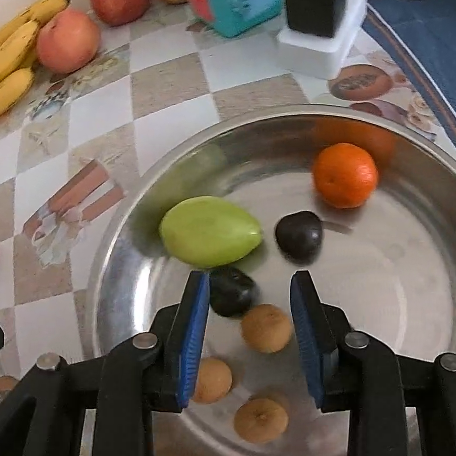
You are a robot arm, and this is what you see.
With respect to the green fruit @ (202,231), the dark fruit @ (299,234) is positioned to the right in the frame.
Compared with the green fruit @ (202,231), the metal bowl @ (419,267) sits to the right in the photo.
